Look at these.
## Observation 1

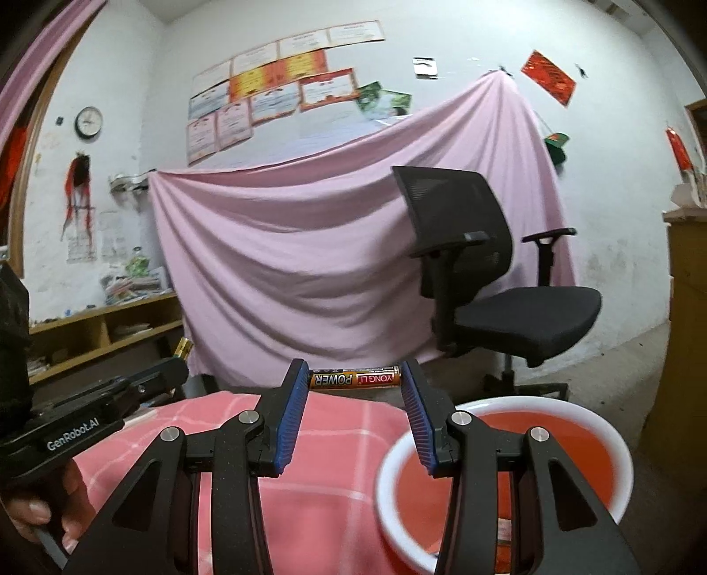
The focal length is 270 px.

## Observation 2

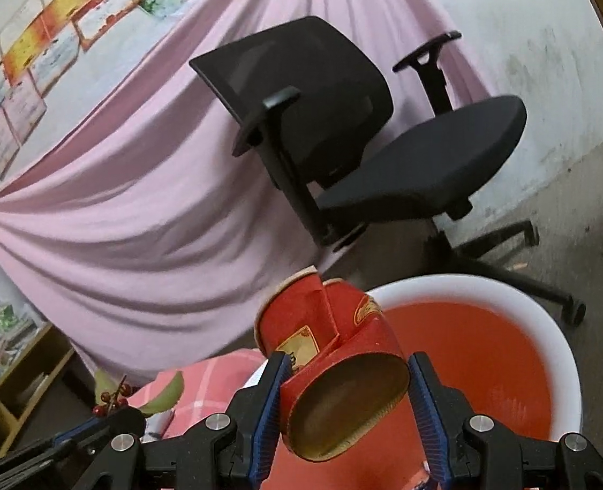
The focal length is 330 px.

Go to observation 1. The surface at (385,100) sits 0.990 m from the camera.
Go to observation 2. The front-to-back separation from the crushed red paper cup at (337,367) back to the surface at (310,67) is 0.688 m.
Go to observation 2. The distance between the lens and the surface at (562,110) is 0.997 m.
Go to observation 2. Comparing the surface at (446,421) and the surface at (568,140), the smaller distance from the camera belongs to the surface at (446,421).
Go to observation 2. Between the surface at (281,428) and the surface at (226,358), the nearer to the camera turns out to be the surface at (281,428).
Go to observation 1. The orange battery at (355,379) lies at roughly 0.116 m from the camera.
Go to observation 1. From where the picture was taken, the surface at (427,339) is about 1.049 m away.
